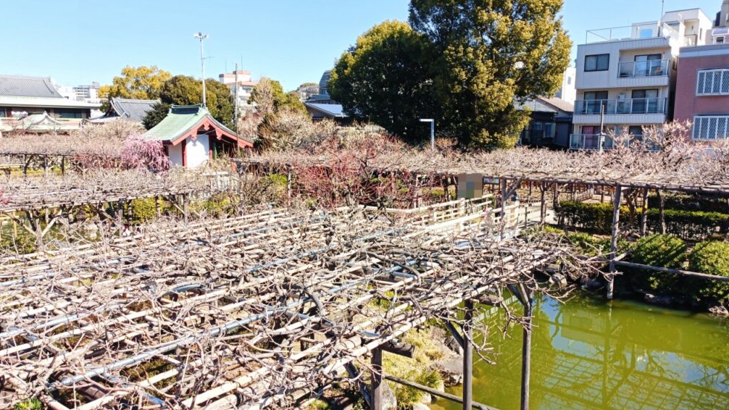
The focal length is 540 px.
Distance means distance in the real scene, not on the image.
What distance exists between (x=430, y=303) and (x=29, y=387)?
11.5 feet

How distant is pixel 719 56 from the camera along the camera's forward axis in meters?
24.7

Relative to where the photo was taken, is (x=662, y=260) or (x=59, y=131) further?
(x=59, y=131)

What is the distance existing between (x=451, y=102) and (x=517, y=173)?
26.8ft

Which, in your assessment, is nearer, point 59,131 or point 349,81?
point 349,81

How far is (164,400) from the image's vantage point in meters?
3.82

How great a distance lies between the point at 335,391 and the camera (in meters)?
8.47

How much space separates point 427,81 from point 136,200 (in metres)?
14.1

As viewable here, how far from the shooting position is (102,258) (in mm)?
6771

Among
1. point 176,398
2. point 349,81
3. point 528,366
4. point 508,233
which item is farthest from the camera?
point 349,81

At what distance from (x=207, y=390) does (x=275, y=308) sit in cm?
118

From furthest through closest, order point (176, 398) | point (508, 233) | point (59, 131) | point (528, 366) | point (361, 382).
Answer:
1. point (59, 131)
2. point (508, 233)
3. point (528, 366)
4. point (361, 382)
5. point (176, 398)

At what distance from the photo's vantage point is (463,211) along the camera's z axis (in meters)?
15.7

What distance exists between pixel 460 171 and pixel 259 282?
38.5 ft

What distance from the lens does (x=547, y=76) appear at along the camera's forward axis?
22712 millimetres

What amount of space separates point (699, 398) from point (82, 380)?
10000 millimetres

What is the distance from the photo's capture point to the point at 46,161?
21.8m

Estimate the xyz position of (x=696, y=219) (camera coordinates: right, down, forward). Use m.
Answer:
(10.87, 0.46, 17.69)

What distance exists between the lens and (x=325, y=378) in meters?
4.66

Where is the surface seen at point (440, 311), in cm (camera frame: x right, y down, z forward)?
(77, 109, 551)

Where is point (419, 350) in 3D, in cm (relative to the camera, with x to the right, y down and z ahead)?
(103, 274, 1015)

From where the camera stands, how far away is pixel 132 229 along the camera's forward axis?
47.7 ft

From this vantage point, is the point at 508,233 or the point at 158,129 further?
the point at 158,129
